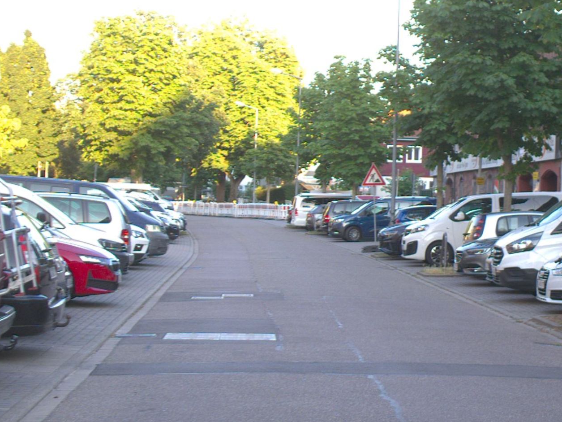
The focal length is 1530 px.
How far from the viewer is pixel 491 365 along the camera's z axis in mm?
15345

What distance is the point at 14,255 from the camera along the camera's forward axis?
11.9 metres

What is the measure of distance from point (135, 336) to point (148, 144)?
4901 cm

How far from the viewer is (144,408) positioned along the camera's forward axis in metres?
11.8

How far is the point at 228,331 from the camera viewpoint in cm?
1905

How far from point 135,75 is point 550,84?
110 feet

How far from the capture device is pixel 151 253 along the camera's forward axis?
34196 millimetres

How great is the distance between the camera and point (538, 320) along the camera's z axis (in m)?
22.4

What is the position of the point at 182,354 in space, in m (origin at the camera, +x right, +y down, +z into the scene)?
(-1.03, 1.49, 16.07)

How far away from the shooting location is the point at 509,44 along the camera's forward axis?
34630 millimetres

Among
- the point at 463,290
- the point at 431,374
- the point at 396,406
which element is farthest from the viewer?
the point at 463,290

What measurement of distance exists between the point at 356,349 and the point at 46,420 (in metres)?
6.20

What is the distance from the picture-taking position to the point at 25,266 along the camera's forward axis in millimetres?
11947

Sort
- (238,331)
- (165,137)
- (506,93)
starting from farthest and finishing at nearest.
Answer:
(165,137) > (506,93) > (238,331)

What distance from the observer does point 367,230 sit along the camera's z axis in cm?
6286

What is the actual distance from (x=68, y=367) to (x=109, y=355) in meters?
1.53

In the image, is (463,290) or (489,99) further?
(489,99)

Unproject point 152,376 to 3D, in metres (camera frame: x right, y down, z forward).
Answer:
(-1.17, 1.49, 14.00)

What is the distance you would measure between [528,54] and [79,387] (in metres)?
24.1

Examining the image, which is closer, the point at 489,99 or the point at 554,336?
the point at 554,336

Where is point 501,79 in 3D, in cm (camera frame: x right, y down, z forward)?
(484, -286, 3352)

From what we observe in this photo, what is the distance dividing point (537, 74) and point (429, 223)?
7708 millimetres

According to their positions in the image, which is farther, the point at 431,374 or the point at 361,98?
the point at 361,98
